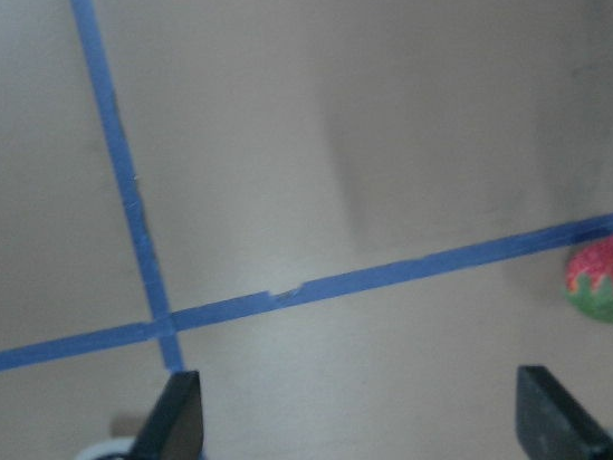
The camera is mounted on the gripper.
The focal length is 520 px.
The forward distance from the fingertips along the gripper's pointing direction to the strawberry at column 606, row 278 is 49 mm.
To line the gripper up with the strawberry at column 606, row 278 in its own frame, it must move 19 mm up.
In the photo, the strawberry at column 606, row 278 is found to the right of the gripper.
